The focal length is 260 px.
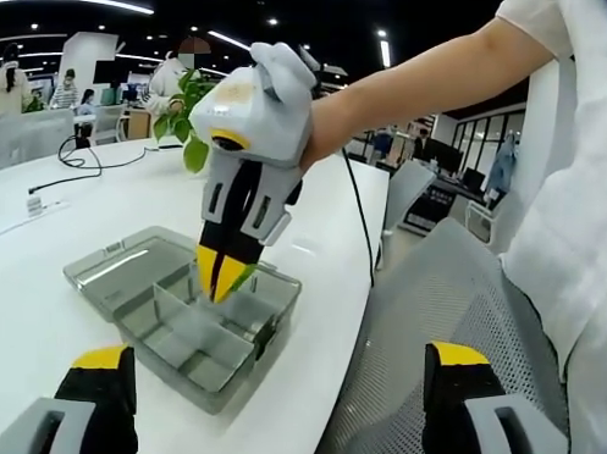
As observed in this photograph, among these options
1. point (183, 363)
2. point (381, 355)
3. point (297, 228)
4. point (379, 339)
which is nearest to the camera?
point (183, 363)

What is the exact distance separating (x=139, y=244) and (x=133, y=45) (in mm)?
5902

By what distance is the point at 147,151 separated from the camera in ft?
2.81

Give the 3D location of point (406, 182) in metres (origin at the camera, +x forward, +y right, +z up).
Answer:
(1.276, 0.546, 0.237)

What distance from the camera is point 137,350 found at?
0.585 ft

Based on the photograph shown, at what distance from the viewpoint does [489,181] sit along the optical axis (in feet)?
7.56

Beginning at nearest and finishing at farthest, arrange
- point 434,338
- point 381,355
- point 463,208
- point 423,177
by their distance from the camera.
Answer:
point 434,338 < point 381,355 < point 423,177 < point 463,208

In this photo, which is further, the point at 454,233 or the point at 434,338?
the point at 454,233

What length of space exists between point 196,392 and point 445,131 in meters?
6.64

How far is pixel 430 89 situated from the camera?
208 mm

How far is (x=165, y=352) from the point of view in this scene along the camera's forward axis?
0.19 meters

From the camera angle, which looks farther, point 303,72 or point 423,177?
point 423,177

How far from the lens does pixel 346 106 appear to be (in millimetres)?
221

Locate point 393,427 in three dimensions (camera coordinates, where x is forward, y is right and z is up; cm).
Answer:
(15.4, 8.0, -16.2)

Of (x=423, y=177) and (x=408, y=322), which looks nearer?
(x=408, y=322)

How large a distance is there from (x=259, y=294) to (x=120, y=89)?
398.3cm

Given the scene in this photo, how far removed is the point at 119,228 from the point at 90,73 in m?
5.40

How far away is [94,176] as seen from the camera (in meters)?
0.53

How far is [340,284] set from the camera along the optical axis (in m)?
0.38

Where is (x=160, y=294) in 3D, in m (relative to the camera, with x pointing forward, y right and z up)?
(0.206, -0.132, -0.063)

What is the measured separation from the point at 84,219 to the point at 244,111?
1.375ft

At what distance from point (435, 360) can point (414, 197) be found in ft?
3.66

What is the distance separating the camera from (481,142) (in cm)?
413.9
